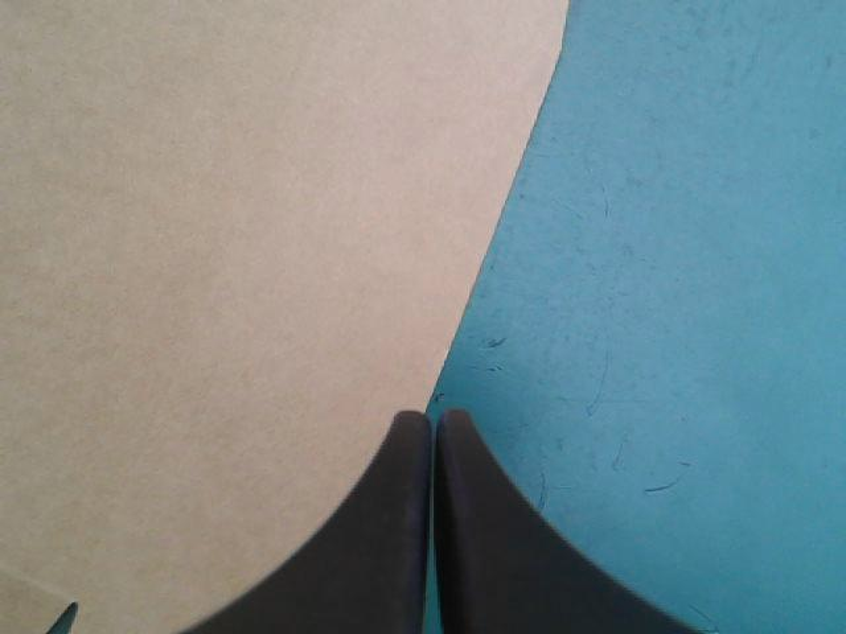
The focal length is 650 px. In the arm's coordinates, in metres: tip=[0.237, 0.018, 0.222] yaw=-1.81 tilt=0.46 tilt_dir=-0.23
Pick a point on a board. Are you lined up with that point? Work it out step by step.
Board: at (238, 238)
Going straight down, the gripper lands at: (423, 400)
Offset right in the picture ≈ -0.076 m
Offset up in the picture ≈ 0.062 m
Picture right, in the arm's axes = (cos(yaw), sin(yaw)) = (cos(-1.81), sin(-1.81)) = (-0.237, -0.972)
Picture up, in the arm's axes = (-sin(yaw), cos(yaw)) = (0.972, -0.237)
Move = offset right × picture right + offset up × picture up = -0.076 × (-0.237, -0.972) + 0.062 × (0.972, -0.237) = (0.078, 0.059) m
New position = tip + move = (0.237, 0.018) + (0.078, 0.059) = (0.315, 0.077) m
Distance to move = √(0.078² + 0.059²) = 0.098 m
Lined up (within 0.02 m)? 0.098 ≥ 0.02, so no
